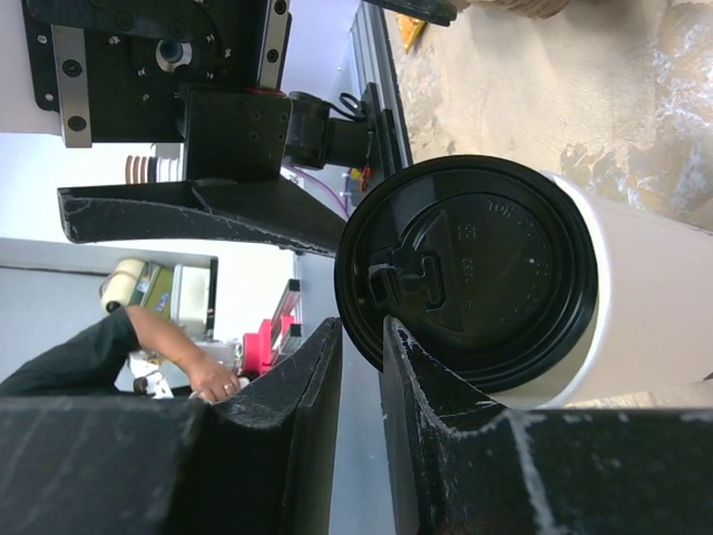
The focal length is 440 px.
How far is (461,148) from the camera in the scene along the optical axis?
1.318ft

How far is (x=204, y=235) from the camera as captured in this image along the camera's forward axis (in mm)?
184

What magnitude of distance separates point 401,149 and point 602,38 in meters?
0.29

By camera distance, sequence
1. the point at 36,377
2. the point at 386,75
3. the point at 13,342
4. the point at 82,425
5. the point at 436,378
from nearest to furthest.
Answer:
the point at 82,425 < the point at 436,378 < the point at 386,75 < the point at 36,377 < the point at 13,342

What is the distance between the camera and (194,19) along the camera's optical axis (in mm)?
173

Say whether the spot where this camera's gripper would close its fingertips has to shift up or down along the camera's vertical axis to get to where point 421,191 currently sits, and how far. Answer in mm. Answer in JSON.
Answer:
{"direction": "up", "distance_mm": 47}

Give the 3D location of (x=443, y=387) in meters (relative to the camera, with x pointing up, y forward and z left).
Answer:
(-0.022, 0.086, -0.015)

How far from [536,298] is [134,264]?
256.4 cm

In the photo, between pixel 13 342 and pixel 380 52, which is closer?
pixel 380 52

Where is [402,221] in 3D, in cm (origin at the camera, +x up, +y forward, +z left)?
(1.9, 15.8, -1.3)

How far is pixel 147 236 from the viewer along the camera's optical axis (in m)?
0.18

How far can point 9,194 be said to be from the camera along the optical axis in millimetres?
2328

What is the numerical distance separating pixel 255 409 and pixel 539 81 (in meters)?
0.32

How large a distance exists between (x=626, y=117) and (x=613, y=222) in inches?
5.73

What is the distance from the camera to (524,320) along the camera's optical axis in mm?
154

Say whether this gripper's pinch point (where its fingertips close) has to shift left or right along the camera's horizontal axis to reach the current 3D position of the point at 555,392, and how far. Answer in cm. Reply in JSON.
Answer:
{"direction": "right", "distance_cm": 6.4}

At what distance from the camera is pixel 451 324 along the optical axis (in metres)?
0.16

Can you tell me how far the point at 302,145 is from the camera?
0.54 meters

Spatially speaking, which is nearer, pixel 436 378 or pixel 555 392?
pixel 436 378

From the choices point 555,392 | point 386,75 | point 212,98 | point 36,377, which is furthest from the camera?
point 36,377

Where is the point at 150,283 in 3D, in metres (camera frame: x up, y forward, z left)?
(-0.050, 2.334, 1.148)

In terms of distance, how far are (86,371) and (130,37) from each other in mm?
1123

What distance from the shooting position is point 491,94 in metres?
0.36

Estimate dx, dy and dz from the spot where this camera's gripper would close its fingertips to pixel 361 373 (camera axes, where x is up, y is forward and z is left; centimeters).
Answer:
(-11.4, 43.3, 0.4)

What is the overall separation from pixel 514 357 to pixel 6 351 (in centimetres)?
271.4

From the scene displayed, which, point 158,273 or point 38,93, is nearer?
point 38,93

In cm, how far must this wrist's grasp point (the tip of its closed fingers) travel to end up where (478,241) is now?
5.0
